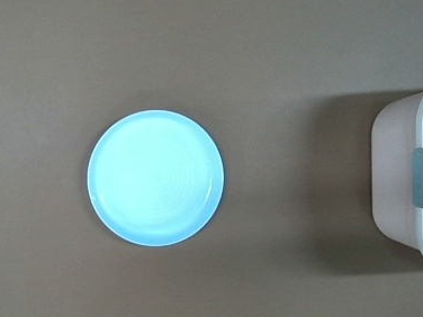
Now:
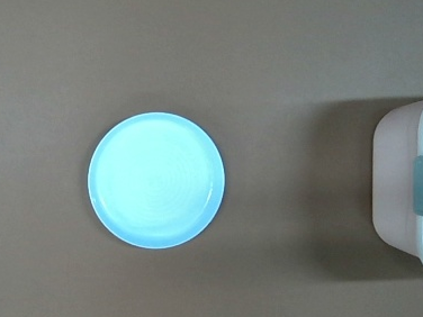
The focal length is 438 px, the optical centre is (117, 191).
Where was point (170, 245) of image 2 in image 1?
[170, 243]
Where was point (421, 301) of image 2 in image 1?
[422, 294]
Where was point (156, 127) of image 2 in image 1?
[155, 125]
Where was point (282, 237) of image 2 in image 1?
[283, 233]
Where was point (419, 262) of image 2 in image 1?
[419, 255]
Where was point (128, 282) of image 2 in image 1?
[130, 280]
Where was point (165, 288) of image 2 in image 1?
[167, 285]
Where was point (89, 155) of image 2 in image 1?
[88, 154]
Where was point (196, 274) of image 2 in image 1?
[197, 271]
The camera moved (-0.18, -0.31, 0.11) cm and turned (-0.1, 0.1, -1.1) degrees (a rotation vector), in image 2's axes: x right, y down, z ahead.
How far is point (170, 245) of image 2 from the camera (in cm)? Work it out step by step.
Same point in image 1: (170, 243)
Lens distortion: small
With the camera's turn undone = (170, 243) rotated by (0.1, -0.1, 1.1) degrees = (168, 243)
Disparity in x = 168 − 170 = -2 px, too small to triangulate
Estimated depth ≈ 60.2 cm
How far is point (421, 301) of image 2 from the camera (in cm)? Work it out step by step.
Same point in image 1: (422, 294)
Lens distortion: too large to triangulate
Estimated depth ≈ 63.1 cm
